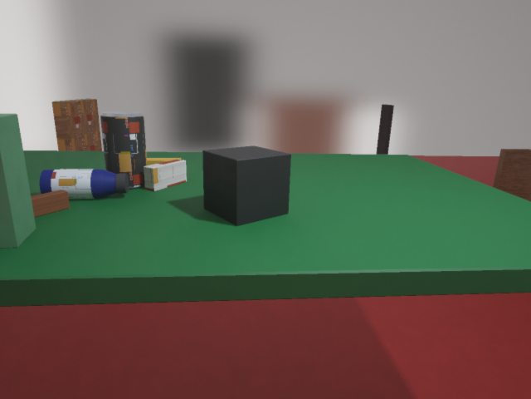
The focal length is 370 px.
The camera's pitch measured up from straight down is 73 deg.
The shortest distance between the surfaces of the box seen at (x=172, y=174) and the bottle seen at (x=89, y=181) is 3 centimeters.
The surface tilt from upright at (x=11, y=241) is 0 deg.
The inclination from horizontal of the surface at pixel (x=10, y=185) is 89 deg.
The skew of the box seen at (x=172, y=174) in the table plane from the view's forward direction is 28 deg.
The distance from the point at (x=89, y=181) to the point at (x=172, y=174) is 14 centimeters.
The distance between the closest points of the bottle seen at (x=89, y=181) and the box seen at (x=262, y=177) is 13 centimeters.
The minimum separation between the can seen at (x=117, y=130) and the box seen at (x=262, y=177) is 16 centimeters.
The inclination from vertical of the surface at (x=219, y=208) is 0 deg.
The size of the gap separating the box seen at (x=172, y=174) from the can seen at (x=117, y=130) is 1 centimeter.
